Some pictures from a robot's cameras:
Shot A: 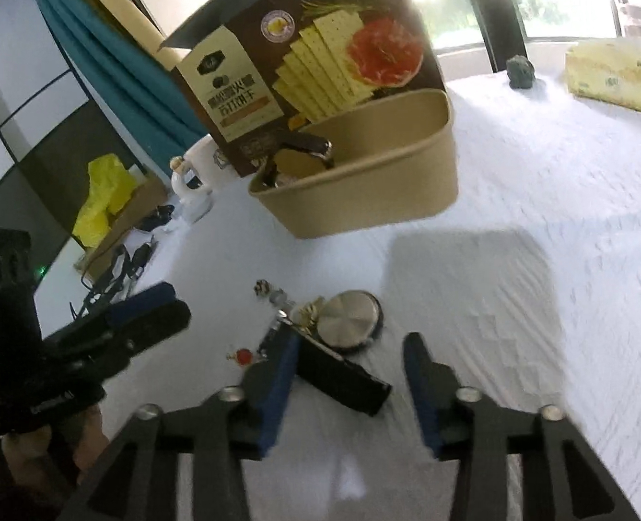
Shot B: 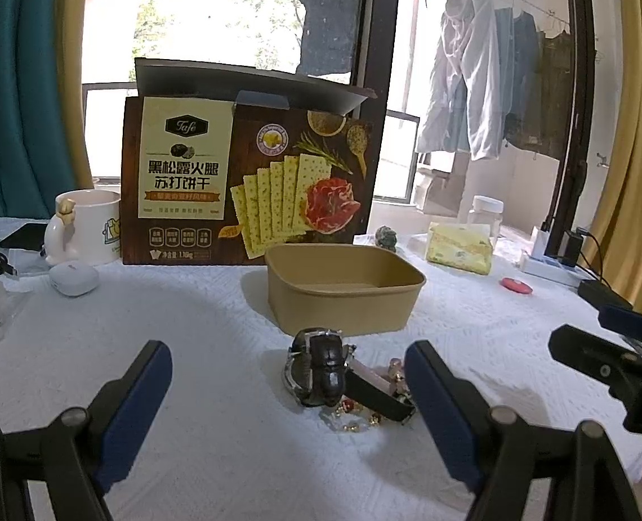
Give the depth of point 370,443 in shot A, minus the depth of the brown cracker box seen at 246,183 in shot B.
-0.31 meters
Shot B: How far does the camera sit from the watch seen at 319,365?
0.21 meters
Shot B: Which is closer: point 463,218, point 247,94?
Point 247,94
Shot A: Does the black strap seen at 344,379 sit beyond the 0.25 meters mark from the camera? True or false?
False
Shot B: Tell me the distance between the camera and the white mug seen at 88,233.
0.36 meters
